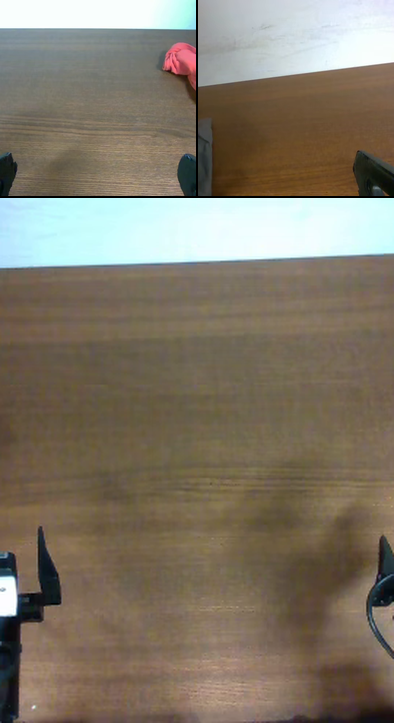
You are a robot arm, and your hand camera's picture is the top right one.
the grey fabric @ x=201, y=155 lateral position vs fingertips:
128 mm to the left
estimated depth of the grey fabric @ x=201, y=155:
327 mm
